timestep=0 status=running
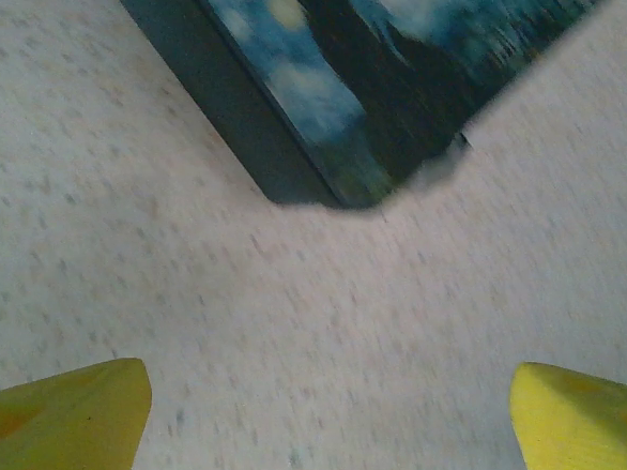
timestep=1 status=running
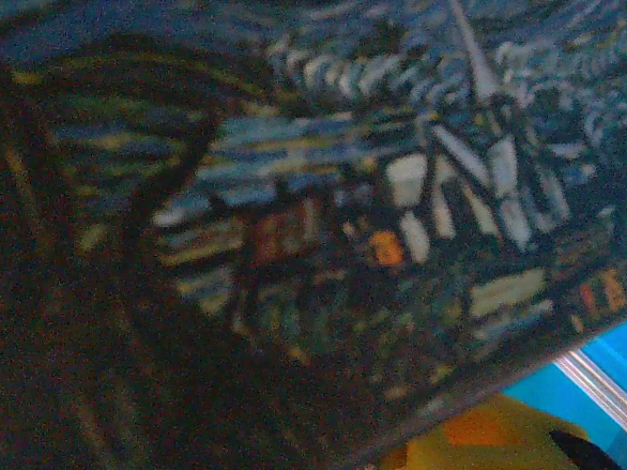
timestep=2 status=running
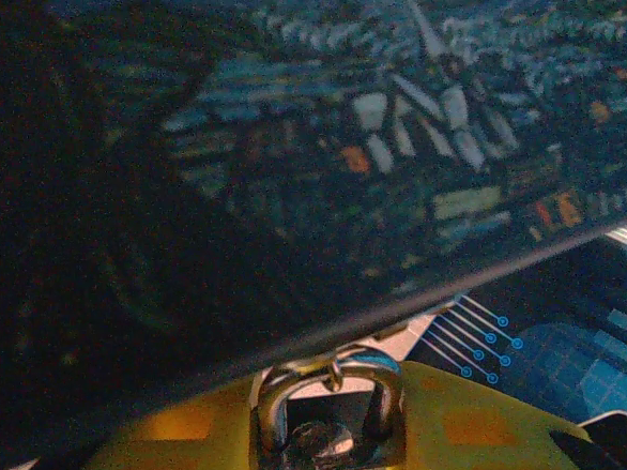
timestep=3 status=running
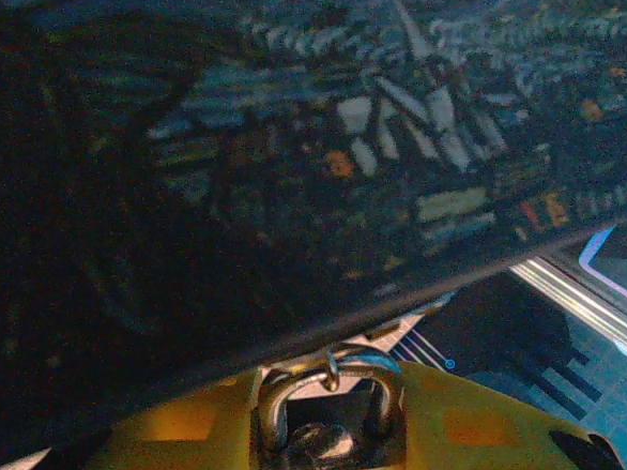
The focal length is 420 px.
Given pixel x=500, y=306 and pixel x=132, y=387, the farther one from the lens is pixel x=500, y=306.
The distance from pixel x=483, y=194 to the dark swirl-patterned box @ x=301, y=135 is 1.1 inches.
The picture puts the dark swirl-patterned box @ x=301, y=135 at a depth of 2.3 inches.
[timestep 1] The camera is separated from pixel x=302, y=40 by 2.5 inches.
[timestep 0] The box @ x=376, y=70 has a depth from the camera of 5.2 inches.
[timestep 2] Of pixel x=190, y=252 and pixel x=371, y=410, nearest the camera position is pixel x=190, y=252.
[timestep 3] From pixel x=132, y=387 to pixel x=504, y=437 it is 2.1 inches.
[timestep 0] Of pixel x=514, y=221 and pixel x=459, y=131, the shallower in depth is pixel x=459, y=131.
